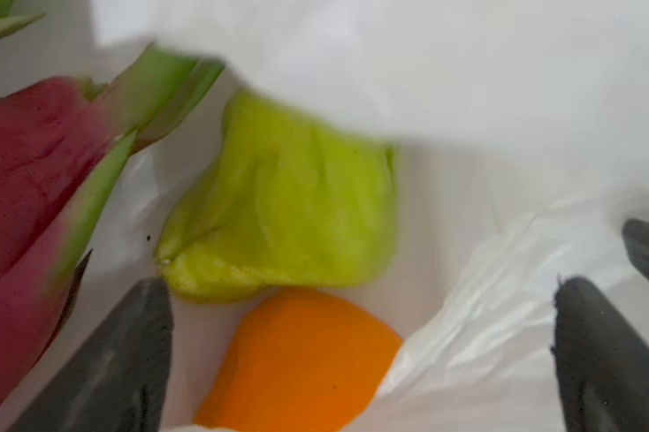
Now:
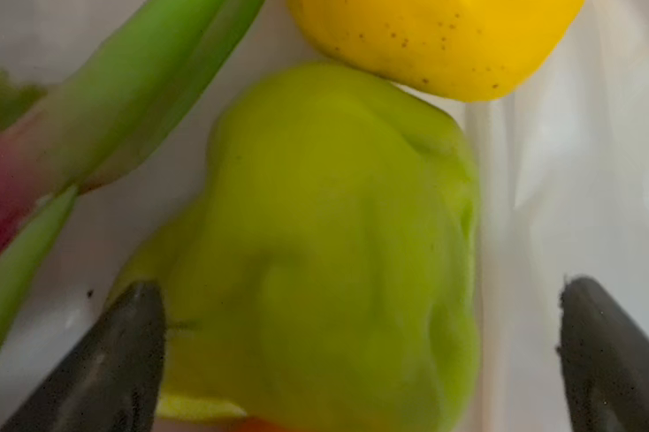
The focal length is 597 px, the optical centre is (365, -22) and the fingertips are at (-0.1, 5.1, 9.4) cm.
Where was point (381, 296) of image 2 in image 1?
[326, 176]
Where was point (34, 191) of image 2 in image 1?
[112, 132]
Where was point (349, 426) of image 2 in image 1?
[318, 258]
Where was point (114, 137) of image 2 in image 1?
[157, 106]
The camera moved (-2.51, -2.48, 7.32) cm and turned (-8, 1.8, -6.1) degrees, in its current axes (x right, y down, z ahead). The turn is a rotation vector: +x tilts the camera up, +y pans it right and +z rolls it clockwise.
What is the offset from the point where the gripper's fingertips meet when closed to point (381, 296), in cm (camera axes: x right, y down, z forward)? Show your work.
Match in image 1: (326, 176)
Lens distortion: small
Without the rotation = (326, 176) rotated by (8, -1.8, 6.1) degrees = (293, 82)
Disparity in y = 82 - 296 = -214 px
Pixels from centre = 82 - (-22) = 104 px
Depth = (focal length * move down - pixels from centre * move ahead) / disparity = (597 * (-2.48) - 104 * 7.32) / (-214) = (-1480.56 - 761.28) / (-214) = -2241.84 / (-214) = 10.5 cm
Right of the camera: about 0.3 cm
Down from the camera: about 5.2 cm
Offset = (right, down, depth) - fingertips = (0.3, 5.2, 10.5) - (-0.1, 5.1, 9.4) = (0.4, 0.1, 1.1) cm
Would closing now pinch that exact spot? maybe
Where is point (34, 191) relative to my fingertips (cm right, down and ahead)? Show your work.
Match in image 1: (112, 132)
Lens distortion: small
Without the rotation = (112, 132) rotated by (8, -1.8, 6.1) degrees = (85, 19)
Disparity in y = 19 - 191 = -172 px
Pixels from centre = 19 - (-22) = 41 px
Depth = (focal length * move down - pixels from centre * move ahead) / disparity = (597 * (-2.48) - 41 * 7.32) / (-172) = (-1480.56 - 300.12) / (-172) = -1780.68 / (-172) = 10.4 cm
Right of the camera: about -5.8 cm
Down from the camera: about 3.5 cm
Offset = (right, down, depth) - fingertips = (-5.8, 3.5, 10.4) - (-0.1, 5.1, 9.4) = (-5.7, -1.6, 1.0) cm
Would closing now pinch that exact spot? no
